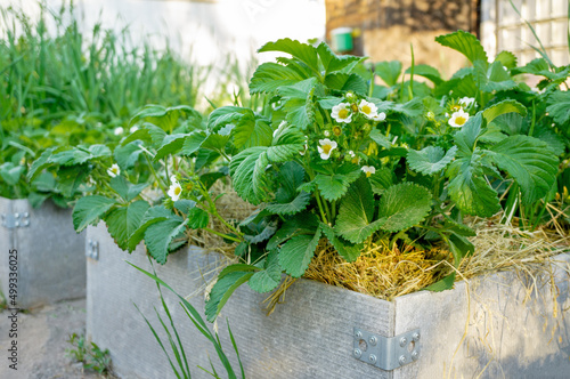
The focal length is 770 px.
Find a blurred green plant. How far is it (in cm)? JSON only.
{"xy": [89, 354], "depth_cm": 115.8}
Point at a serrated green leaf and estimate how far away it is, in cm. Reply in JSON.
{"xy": [260, 161], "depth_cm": 74.7}
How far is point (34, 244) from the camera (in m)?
1.387
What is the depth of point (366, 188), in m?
0.805
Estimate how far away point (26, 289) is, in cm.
138.6
